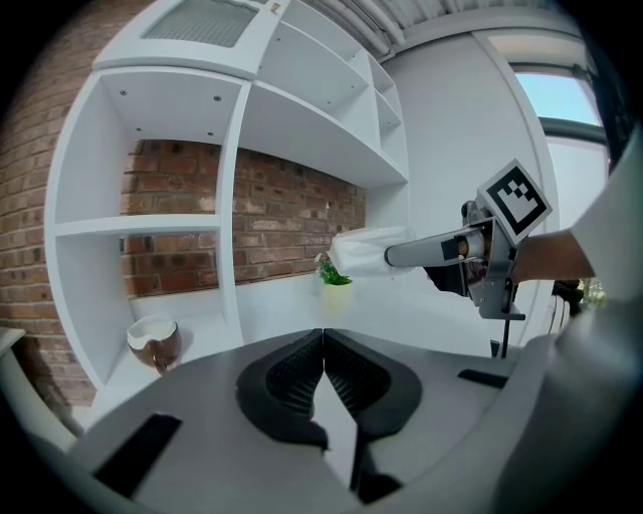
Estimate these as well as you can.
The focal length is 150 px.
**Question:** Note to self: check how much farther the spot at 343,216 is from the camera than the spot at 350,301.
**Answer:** 30.6 cm.

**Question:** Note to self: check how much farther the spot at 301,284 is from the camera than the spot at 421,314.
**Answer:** 14.8 cm.

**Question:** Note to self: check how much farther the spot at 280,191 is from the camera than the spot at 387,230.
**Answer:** 38.1 cm.

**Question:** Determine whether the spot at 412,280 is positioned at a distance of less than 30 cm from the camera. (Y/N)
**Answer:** N.

